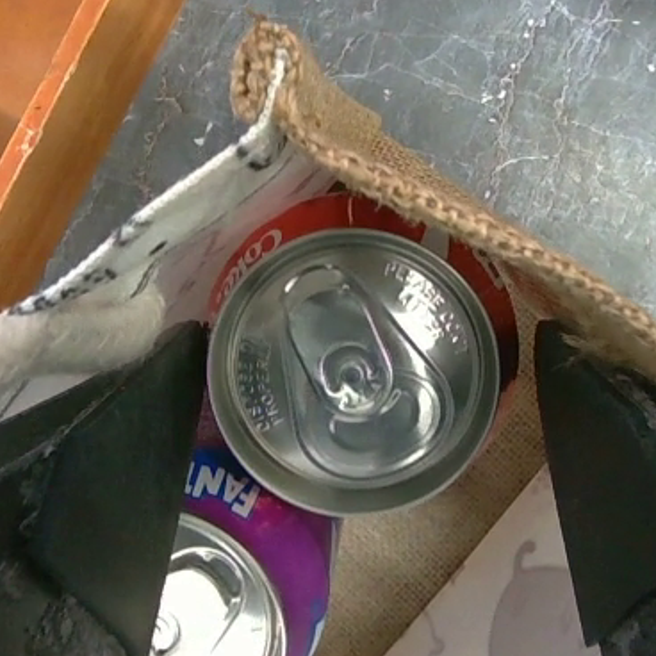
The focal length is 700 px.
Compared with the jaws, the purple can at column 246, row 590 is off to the left.
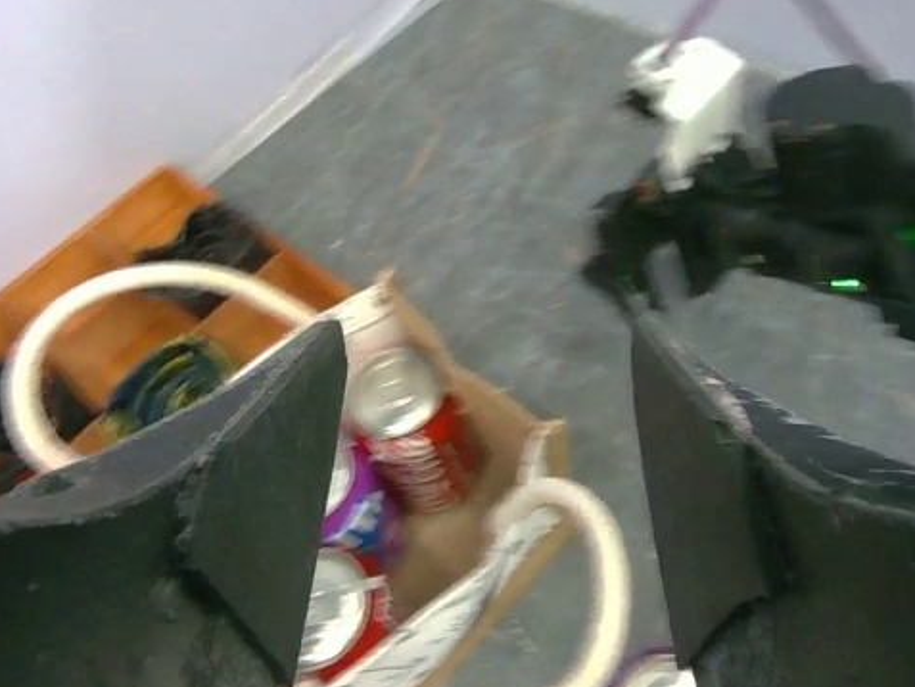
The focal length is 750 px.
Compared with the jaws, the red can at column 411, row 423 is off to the left.
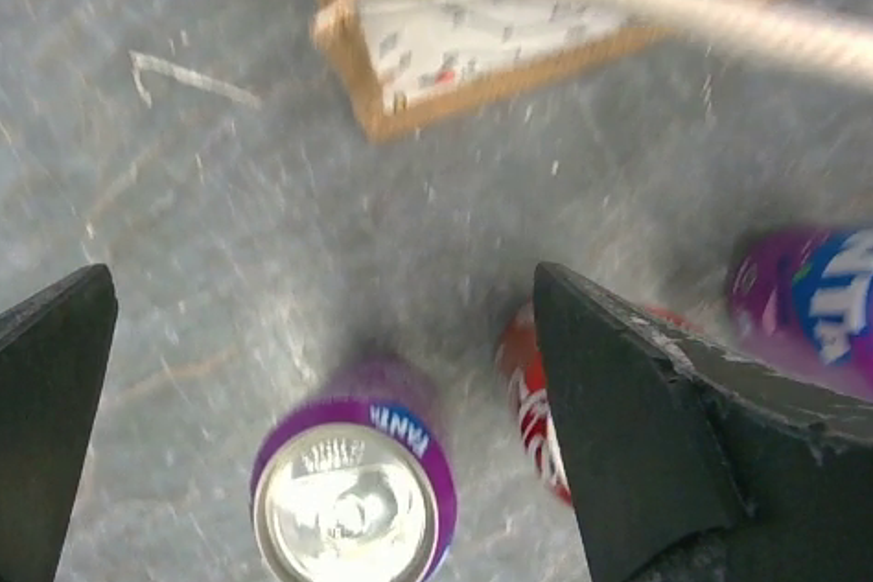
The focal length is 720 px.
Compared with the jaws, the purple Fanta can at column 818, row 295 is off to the right.
